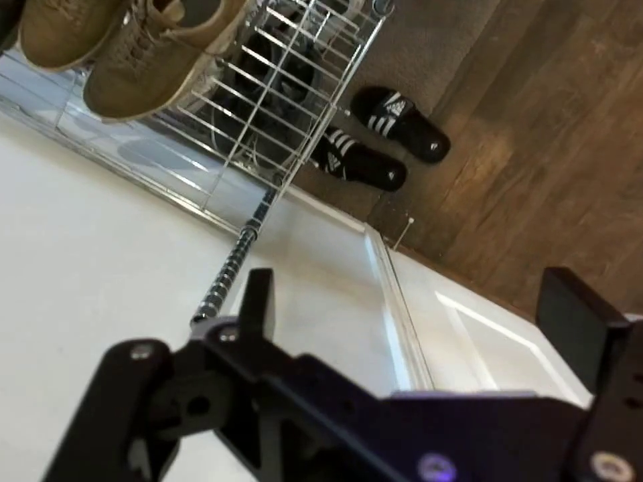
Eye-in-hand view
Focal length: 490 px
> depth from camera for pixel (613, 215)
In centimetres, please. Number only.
143.2
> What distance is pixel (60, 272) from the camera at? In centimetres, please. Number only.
45.9
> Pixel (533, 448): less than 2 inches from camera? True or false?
false
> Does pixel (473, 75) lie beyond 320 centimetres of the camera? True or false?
false
